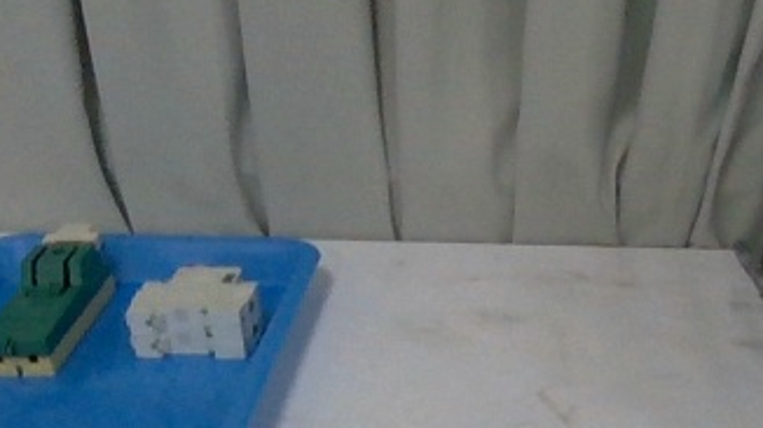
Prompt: Toward which side of the frame must the white breaker be moved to get to the green-topped switch? Say left or right.
Response: Left

Prompt: In terms of width, is the white breaker larger than 6.3 centimetres? Reply YES or NO.
Response: YES

